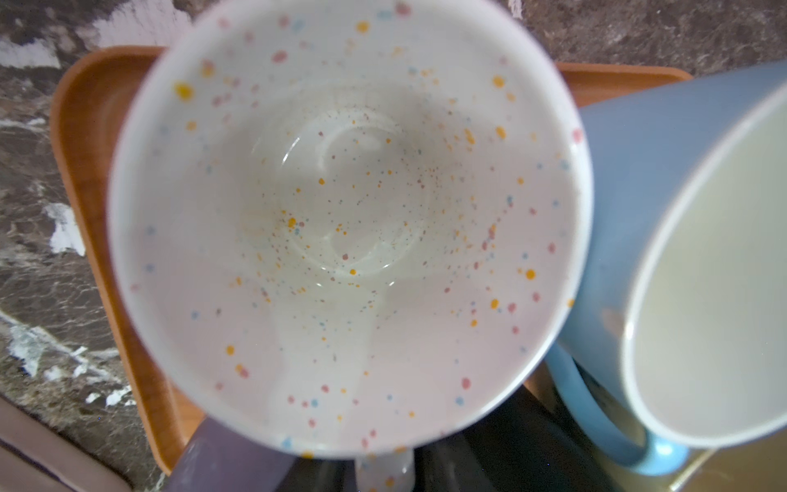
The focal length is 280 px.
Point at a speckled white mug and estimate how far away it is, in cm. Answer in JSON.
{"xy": [351, 190], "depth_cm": 12.5}
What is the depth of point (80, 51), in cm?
11.3
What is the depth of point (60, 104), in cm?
10.4
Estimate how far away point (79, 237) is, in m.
0.132
